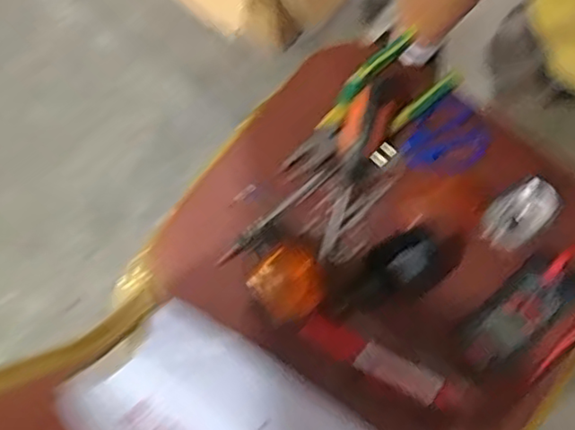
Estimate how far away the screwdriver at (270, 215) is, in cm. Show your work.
Edges: (216, 265), (327, 169)
Actual span parallel to the image plane ≈ 14.3 cm
Apparent span = √((327 − 216)² + (265 − 169)²) = 147 px
Focal length ≈ 620 px
Depth = focal length × actual span ÷ apparent span = 620 × 14.3 ÷ 147 = 60.3 cm
